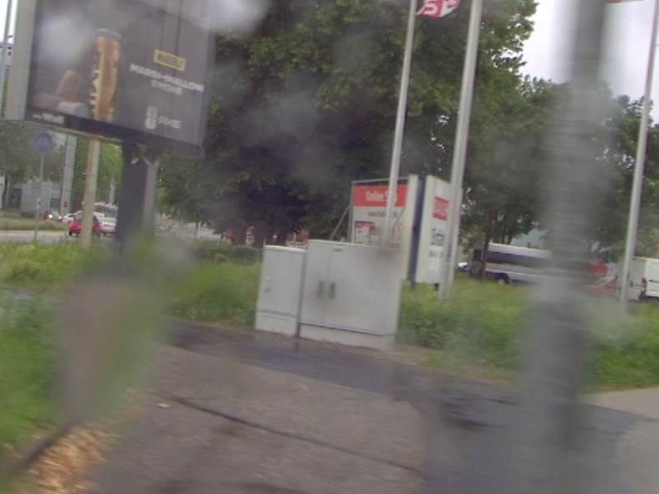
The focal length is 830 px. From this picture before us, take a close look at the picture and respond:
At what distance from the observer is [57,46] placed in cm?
1160

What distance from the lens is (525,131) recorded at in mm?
31810

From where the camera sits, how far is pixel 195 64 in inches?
547

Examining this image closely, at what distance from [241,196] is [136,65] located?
28458mm

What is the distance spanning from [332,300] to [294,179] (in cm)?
3008

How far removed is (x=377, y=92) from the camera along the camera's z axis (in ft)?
144

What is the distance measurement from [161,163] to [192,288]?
81.5 inches

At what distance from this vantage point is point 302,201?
43.2 metres

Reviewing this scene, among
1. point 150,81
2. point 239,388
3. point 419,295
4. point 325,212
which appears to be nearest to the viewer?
point 239,388

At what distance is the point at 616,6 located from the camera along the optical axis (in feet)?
6.24

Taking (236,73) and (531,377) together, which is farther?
(236,73)

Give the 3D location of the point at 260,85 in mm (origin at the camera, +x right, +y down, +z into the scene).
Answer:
(-3842, -8550, 45203)

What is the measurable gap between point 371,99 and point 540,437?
34.9 metres

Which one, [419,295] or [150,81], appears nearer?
[150,81]

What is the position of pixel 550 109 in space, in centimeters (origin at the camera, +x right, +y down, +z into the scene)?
(890, -537, 3424)

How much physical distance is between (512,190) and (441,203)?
58.9 feet

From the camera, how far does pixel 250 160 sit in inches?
1674

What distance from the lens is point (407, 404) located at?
7595 millimetres

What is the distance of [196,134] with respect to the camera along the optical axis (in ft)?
46.1

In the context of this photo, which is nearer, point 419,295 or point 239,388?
point 239,388

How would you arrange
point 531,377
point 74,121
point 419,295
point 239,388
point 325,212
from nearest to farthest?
point 239,388, point 531,377, point 74,121, point 419,295, point 325,212

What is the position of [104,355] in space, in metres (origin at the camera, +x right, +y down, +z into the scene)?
(-1.63, 0.75, 5.85)

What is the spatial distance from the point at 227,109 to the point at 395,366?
33.1 m
